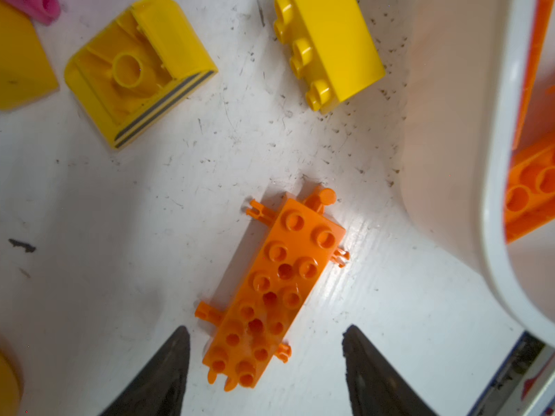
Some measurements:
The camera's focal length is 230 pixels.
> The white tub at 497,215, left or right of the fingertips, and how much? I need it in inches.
2.4 inches to the right
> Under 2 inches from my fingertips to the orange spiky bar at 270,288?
yes
